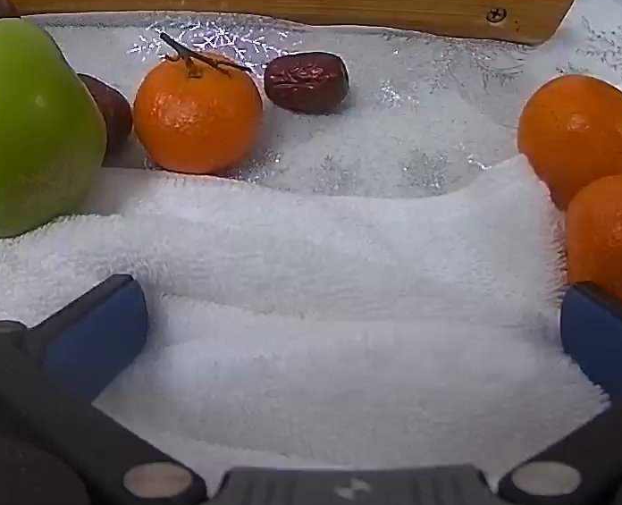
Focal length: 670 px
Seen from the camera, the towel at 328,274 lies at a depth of 162 mm.
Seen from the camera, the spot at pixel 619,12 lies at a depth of 283 mm.
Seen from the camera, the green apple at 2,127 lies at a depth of 146 mm.
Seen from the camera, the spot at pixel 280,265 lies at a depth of 162 mm.
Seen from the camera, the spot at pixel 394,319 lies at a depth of 153 mm.
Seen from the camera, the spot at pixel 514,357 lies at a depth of 136 mm.
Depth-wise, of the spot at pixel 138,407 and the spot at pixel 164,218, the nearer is the spot at pixel 138,407.
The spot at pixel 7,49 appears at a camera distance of 150 mm.
